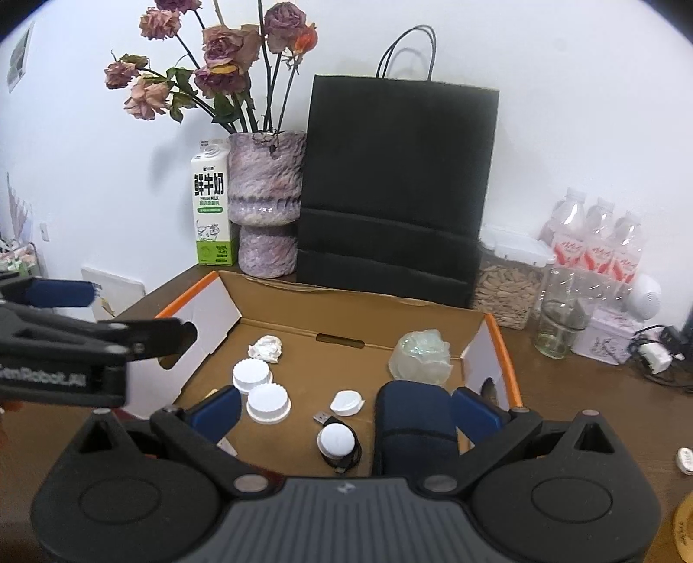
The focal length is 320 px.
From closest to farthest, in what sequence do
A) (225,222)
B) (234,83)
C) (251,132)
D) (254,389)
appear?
1. (254,389)
2. (234,83)
3. (251,132)
4. (225,222)

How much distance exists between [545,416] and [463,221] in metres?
0.26

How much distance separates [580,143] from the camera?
362mm

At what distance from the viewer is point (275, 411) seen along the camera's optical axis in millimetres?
272

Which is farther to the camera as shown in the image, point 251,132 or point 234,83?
point 251,132

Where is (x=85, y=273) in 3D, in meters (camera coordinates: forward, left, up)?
(0.915, 0.994, 0.148)

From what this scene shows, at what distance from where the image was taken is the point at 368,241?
44.7 centimetres

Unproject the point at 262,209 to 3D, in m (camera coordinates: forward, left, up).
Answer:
(0.458, 0.129, 0.156)

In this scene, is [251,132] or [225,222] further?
[225,222]

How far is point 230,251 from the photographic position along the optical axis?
0.56 m

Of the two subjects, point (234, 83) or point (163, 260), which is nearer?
point (234, 83)

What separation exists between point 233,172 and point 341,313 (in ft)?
0.94

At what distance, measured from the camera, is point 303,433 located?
0.886ft

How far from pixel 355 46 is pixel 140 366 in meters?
0.55

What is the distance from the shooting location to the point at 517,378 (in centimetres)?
34.9

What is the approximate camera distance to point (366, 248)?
1.486ft

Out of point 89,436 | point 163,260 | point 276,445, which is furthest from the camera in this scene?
point 163,260

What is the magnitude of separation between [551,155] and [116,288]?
3.962 feet

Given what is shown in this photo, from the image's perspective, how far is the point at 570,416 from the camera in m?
0.29

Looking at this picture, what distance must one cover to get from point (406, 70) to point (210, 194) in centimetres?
39.0

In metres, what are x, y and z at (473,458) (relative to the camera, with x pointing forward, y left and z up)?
(0.064, -0.028, -0.033)

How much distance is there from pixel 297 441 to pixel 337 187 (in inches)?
12.98

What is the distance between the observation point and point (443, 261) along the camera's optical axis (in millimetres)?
423
